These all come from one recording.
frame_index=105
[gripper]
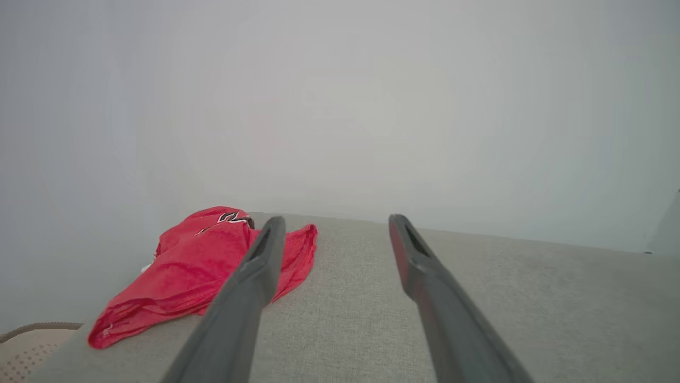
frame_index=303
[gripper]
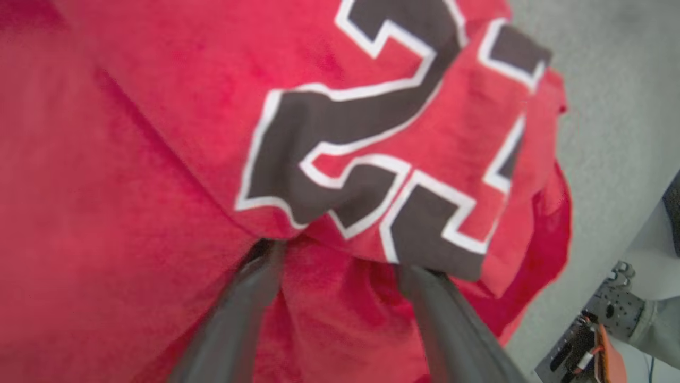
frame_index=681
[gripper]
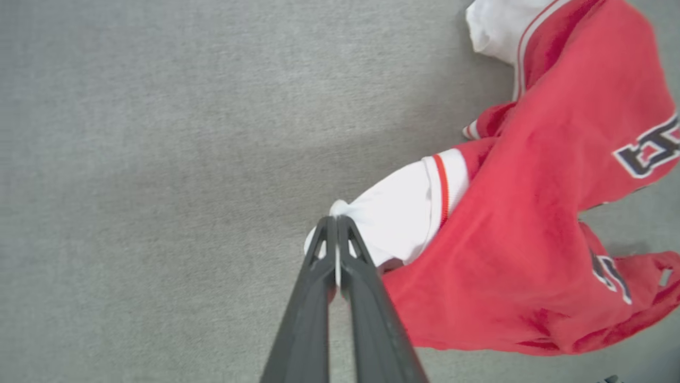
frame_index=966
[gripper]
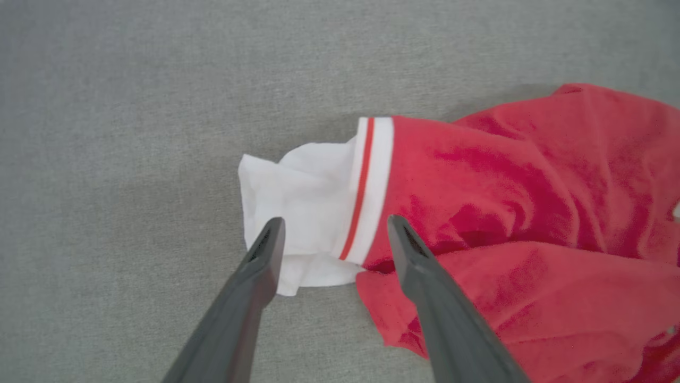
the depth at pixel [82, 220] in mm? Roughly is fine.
Roughly 174 mm

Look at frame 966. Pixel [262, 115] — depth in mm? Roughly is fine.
Roughly 189 mm

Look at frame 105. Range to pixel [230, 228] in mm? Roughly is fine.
Roughly 324 mm

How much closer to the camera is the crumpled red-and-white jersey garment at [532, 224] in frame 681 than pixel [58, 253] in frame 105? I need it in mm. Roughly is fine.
390 mm

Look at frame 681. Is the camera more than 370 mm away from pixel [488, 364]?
No

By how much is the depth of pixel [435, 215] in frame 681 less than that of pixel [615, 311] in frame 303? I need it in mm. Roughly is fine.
287 mm

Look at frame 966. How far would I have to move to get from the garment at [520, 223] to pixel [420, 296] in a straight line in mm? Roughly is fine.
Roughly 118 mm

